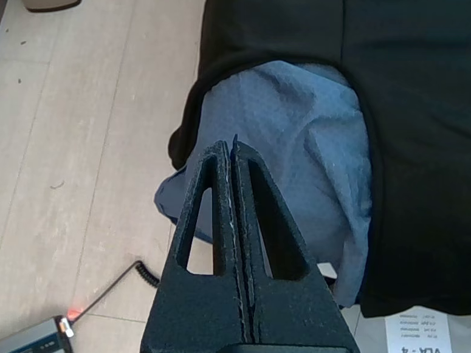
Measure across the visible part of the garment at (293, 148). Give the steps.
True size ≈ 19.9 cm
Edge pixels: (221, 82), (369, 216)
Apparent size = √((369 − 221)² + (216 − 82)²) = 200 px
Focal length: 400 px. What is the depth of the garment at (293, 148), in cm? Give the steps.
Depth = focal length × true size ÷ apparent size = 400 × 19.9 ÷ 200 = 39.8 cm
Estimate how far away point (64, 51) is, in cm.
109.9
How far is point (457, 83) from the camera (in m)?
0.358
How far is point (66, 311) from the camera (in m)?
0.878
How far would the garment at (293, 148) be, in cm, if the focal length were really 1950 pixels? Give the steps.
Depth = focal length × true size ÷ apparent size = 1950 × 19.9 ÷ 200 = 194.0 cm
